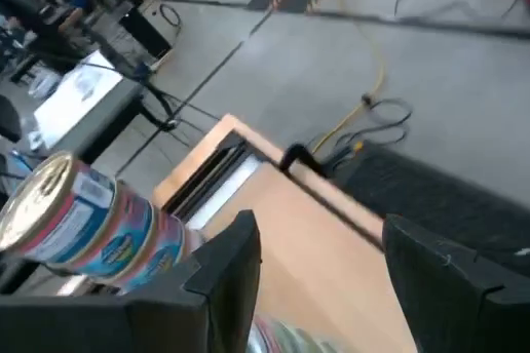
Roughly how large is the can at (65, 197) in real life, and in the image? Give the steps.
Actual size ~ 7.4 cm
Edge pixels: (26, 256), (87, 165)
Size in pixels = sqrt((87 - 26)**2 + (256 - 165)**2) = 110 px
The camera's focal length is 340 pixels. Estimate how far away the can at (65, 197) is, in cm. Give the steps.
Depth = focal length * actual size / size in pixels = 340 * 7.4 / 110 = 22.9 cm
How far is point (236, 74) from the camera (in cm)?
276.7
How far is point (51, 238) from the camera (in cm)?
23.4
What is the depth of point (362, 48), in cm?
214.8
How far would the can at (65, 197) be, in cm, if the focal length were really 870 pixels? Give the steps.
Depth = focal length * actual size / size in pixels = 870 * 7.4 / 110 = 58.5 cm
